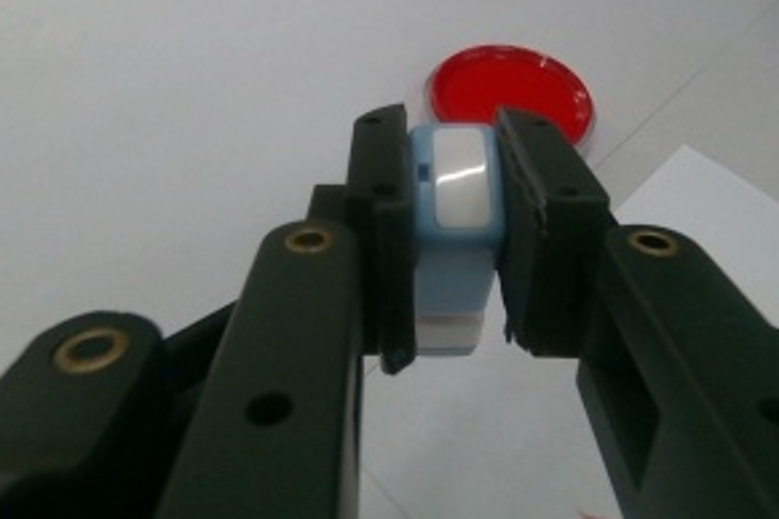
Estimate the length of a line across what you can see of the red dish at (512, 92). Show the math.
True span ~ 7.6 cm
Edge pixels: (432, 75), (593, 102)
Span in the image = sqrt((593 - 432)**2 + (102 - 75)**2) = 163 px
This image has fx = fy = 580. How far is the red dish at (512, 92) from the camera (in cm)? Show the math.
Distance = focal length * true span / span in the image = 580 * 7.6 / 163 = 27.0 cm
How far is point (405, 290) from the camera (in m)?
0.090
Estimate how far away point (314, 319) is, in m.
0.065
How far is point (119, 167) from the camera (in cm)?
24.3
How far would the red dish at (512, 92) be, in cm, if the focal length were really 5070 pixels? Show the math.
Distance = focal length * true span / span in the image = 5070 * 7.6 / 163 = 236.4 cm
